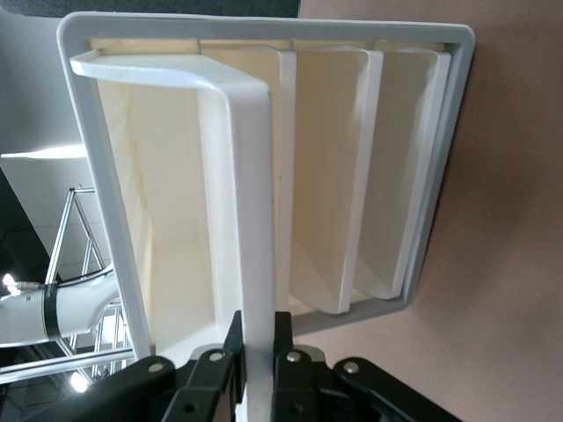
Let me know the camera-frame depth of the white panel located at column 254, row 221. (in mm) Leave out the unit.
115

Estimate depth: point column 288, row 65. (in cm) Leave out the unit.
24.0

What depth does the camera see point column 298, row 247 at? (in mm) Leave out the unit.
320

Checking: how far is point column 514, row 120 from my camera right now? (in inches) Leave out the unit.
9.6

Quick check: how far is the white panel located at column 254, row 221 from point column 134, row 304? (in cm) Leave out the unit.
18.1

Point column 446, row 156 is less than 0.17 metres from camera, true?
no

